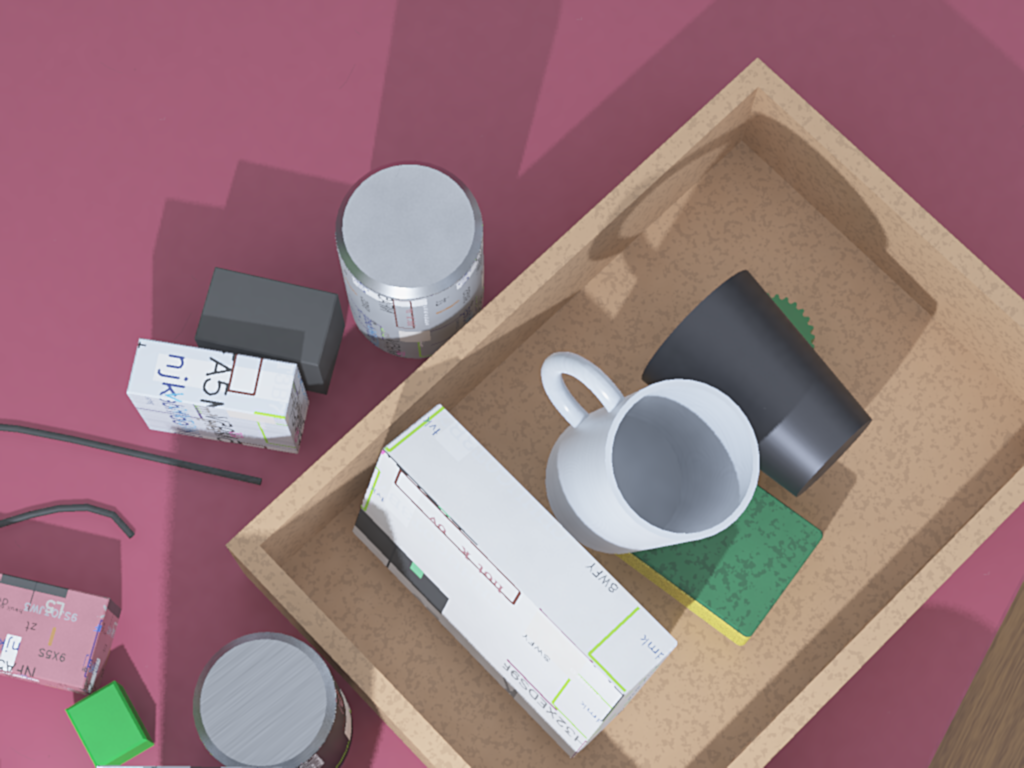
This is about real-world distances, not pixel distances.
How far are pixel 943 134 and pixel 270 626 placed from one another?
1.533ft

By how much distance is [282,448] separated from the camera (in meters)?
1.05

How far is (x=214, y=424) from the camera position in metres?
1.03

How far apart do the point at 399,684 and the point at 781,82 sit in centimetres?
37.6

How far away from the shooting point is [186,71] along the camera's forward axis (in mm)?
1124

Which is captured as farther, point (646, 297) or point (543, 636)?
point (646, 297)

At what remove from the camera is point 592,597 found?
3.078 ft

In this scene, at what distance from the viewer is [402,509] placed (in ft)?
3.19

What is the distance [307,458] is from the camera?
1.06 metres

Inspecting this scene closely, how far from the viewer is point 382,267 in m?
0.97

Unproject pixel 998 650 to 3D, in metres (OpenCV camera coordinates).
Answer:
(0.422, 0.231, 1.703)

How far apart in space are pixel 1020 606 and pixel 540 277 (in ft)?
2.82

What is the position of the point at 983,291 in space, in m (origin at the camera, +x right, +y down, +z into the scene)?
(0.243, -0.048, 1.011)

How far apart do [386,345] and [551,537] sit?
17.0 cm

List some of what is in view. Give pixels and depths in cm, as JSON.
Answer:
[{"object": "box", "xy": [219, 395], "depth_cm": 99.5}]

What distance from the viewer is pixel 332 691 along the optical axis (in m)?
0.91

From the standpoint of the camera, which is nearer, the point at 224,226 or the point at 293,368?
the point at 293,368

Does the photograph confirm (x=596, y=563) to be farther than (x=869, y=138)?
No
